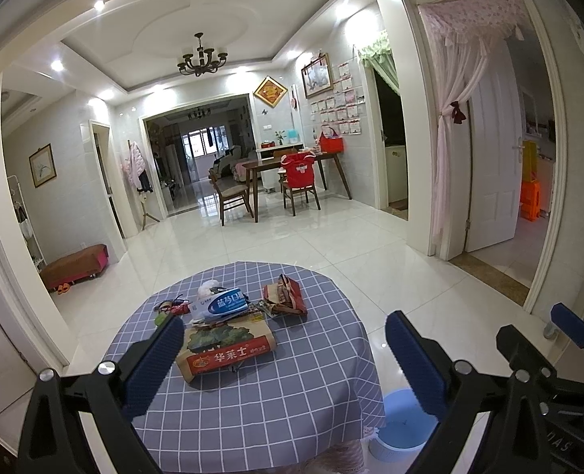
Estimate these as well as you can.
A string stretched from pixel (352, 86) to pixel (86, 311) would measure 3.8 m.
A string stretched from pixel (152, 166) to pixel (336, 182) would measure 3.2 m.
A string stretched from pixel (328, 205) to pixel (399, 158) would measure 1.2 m.
